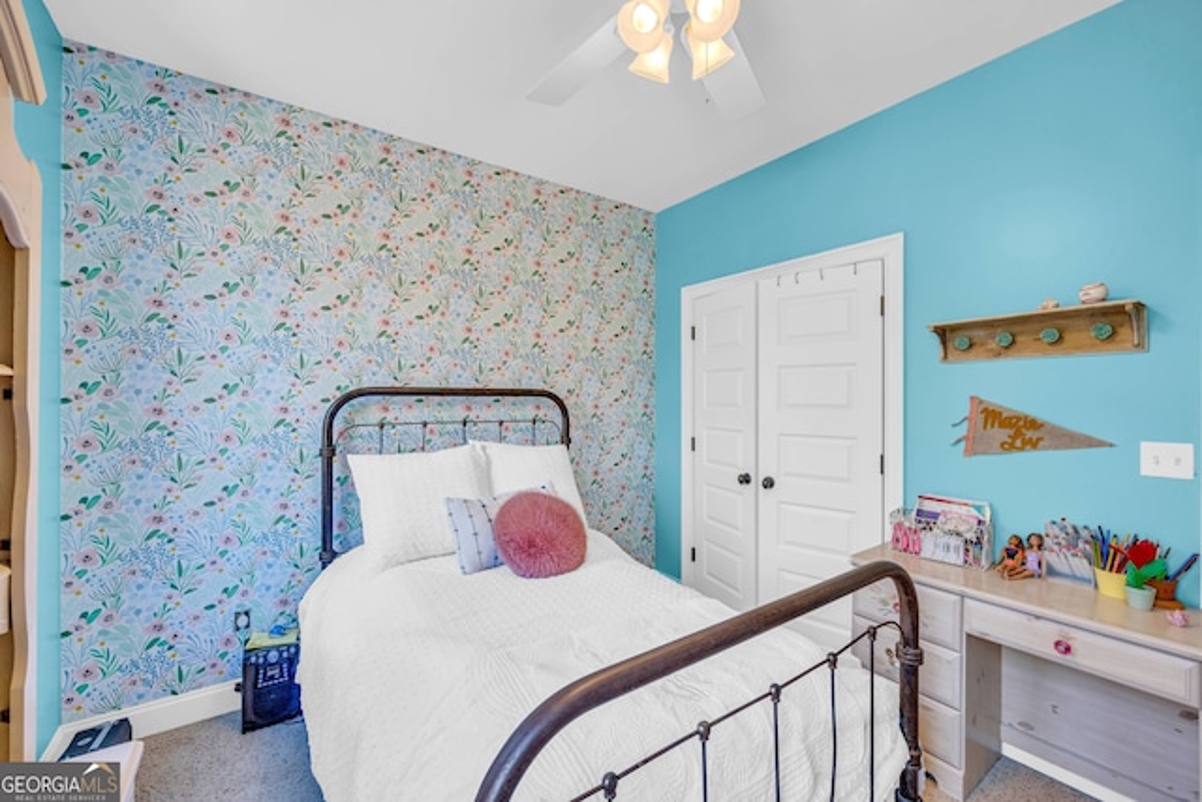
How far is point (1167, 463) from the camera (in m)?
1.70
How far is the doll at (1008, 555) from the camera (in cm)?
195.5
